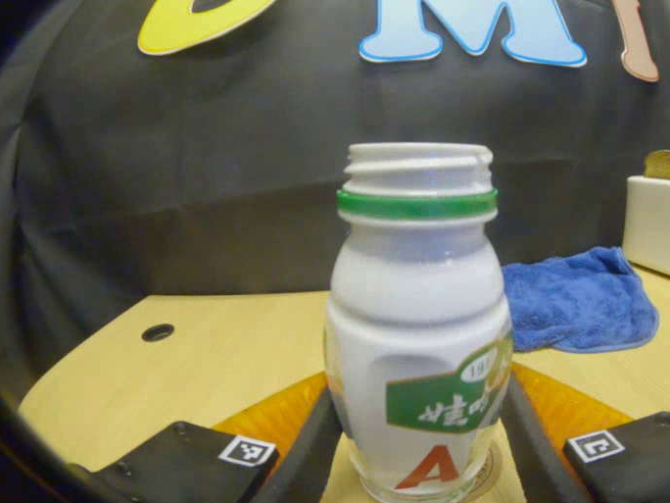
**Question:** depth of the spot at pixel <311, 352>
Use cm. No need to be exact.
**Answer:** 33cm

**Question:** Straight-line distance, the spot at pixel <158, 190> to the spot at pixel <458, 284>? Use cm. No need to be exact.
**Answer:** 51cm

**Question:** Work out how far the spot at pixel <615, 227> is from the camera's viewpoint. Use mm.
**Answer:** 397mm

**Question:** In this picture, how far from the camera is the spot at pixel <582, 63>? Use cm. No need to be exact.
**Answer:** 31cm

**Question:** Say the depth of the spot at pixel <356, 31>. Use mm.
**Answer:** 354mm

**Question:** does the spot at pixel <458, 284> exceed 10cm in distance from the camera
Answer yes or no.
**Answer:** no

